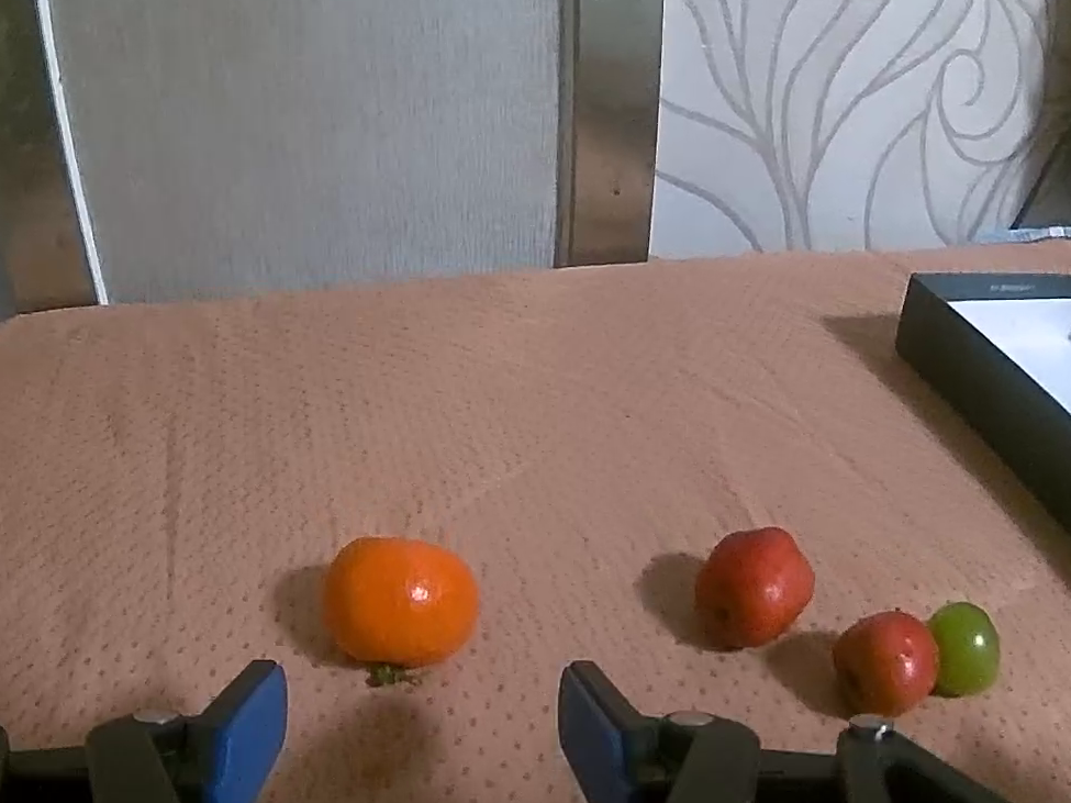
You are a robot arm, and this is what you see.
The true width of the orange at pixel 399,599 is 1.6 inches.
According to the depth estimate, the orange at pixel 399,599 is 8.2 inches from the camera.
